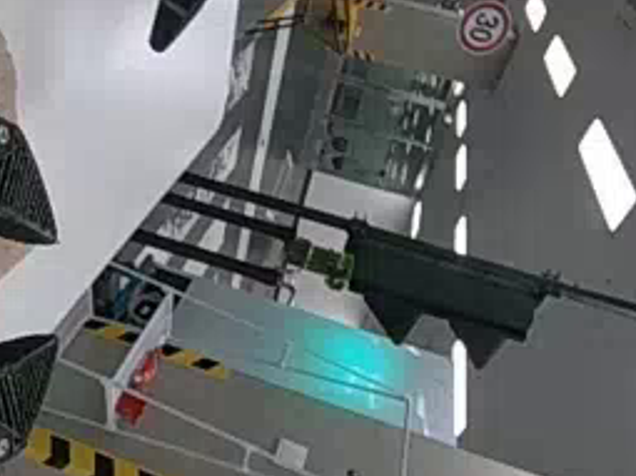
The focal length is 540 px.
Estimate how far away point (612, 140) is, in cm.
359.1
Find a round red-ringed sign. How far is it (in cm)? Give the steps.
Position in the image: (487, 26)
Opposite edges: (460, 27), (510, 27)
Apparent size = 510 - 460 = 50 px
Real size: about 52.6 cm
Distance = focal length * real size / apparent size = 540 * 52.6 / 50 = 568.1 cm
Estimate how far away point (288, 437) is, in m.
2.267
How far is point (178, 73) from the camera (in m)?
0.670
